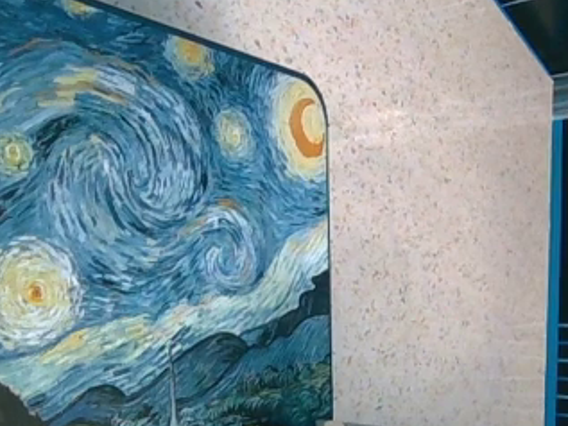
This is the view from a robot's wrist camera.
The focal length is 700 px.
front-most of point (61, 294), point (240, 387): point (61, 294)
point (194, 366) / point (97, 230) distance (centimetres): 4.6
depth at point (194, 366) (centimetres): 18.4
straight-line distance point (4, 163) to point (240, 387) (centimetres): 9.1
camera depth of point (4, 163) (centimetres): 14.6
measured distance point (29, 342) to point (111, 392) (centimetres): 2.5
